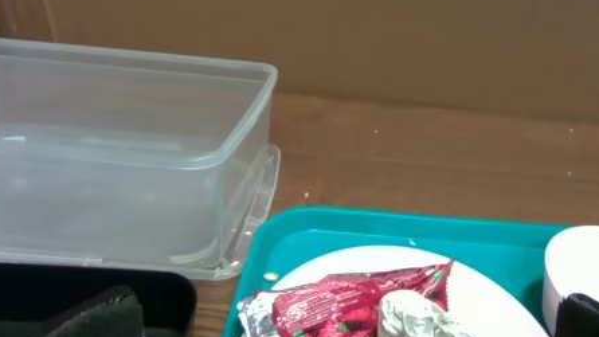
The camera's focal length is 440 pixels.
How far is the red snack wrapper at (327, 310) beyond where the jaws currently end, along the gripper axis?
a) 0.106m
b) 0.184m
a
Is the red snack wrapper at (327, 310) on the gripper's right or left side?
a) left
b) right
a
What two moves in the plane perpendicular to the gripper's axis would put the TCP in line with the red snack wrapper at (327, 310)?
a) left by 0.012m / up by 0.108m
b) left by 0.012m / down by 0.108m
b
